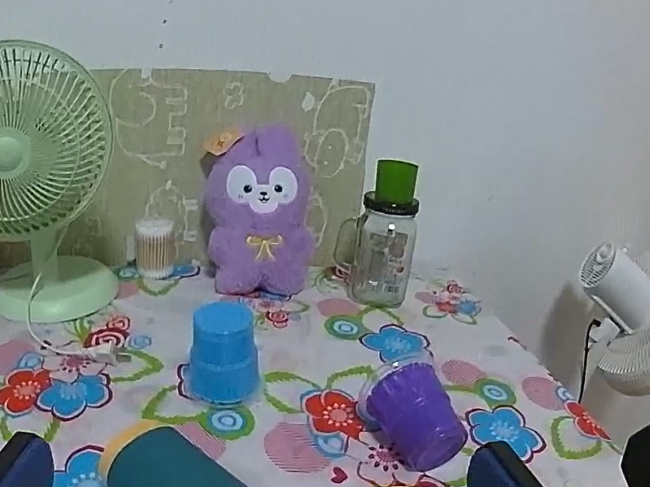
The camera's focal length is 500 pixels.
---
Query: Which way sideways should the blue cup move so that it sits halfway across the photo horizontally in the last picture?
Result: right
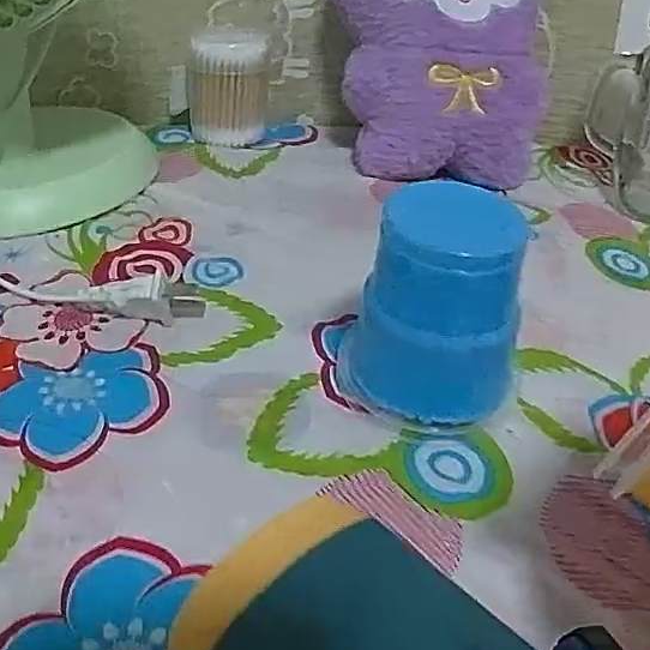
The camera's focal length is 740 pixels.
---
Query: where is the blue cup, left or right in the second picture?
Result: right
